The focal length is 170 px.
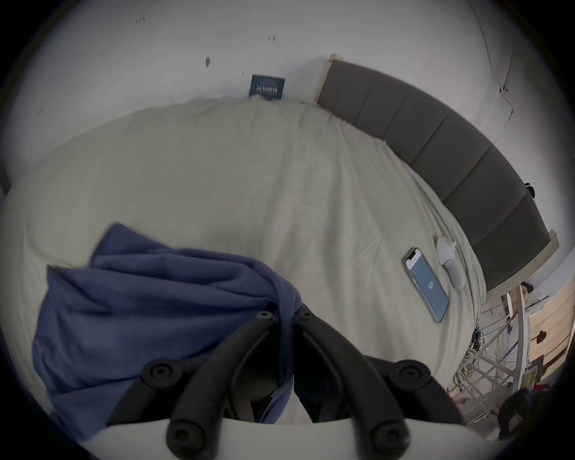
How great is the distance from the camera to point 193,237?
134mm

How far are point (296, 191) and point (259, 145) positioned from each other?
9.9 centimetres

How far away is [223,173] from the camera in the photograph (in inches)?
7.10

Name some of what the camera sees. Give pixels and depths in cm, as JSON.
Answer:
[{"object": "shirt", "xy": [150, 305], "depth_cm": 9.3}]

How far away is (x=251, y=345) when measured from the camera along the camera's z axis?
62 mm

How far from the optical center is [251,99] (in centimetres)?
33.5

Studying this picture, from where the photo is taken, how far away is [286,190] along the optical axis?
19.4 centimetres

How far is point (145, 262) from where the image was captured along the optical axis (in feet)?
0.336

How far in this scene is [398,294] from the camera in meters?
0.170

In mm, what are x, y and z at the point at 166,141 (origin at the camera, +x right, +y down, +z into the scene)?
(-175, -129, 183)

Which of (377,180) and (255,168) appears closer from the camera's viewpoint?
(255,168)

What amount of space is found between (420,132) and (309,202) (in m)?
0.475

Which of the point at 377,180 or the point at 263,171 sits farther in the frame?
the point at 377,180

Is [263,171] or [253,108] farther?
[253,108]

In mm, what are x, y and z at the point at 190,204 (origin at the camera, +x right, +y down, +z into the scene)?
(-96, -26, 149)

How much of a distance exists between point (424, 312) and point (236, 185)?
297 millimetres

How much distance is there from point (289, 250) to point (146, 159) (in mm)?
216

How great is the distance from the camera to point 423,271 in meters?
0.203
